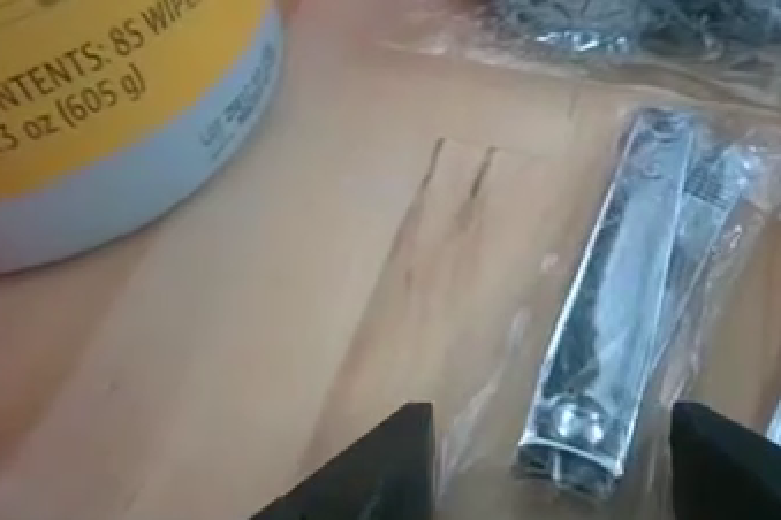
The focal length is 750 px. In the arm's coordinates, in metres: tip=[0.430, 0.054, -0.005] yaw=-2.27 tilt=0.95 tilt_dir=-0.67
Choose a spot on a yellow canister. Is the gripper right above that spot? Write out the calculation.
Yellow canister: at (8, 44)
Spot straight below the gripper: (565, 436)
Gap right in the image ~ -0.078 m
Gap up in the image ~ 0.043 m
Image right, in the arm's axes = (cos(yaw), sin(yaw)) = (cos(-2.27), sin(-2.27)) = (-0.644, -0.765)
Image up, in the arm's axes = (-sin(yaw), cos(yaw)) = (0.765, -0.644)
Move = gap right * image right + gap up * image up = -0.078 * (-0.644, -0.765) + 0.043 * (0.765, -0.644) = (0.083, 0.032) m
Target = tip + move = (0.430, 0.054) + (0.083, 0.032) = (0.513, 0.086) m
Distance to move = sqrt(0.083**2 + 0.032**2) = 0.089 m
Lined up (within 0.02 m)? 0.089 >= 0.02, so no
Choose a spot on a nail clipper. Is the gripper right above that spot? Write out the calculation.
Nail clipper: at (604, 323)
Spot straight below the gripper: (565, 436)
Gap right in the image ~ 0.007 m
Gap up in the image ~ 0.019 m
Image right, in the arm's axes = (cos(yaw), sin(yaw)) = (cos(-2.27), sin(-2.27)) = (-0.644, -0.765)
Image up, in the arm's axes = (-sin(yaw), cos(yaw)) = (0.765, -0.644)
Move = gap right * image right + gap up * image up = 0.007 * (-0.644, -0.765) + 0.019 * (0.765, -0.644) = (0.010, -0.018) m
Target = tip + move = (0.430, 0.054) + (0.010, -0.018) = (0.440, 0.036) m
Distance to move = sqrt(0.010**2 + (-0.018)**2) = 0.021 m
Lined up (within 0.02 m)? 0.021 >= 0.02, so no
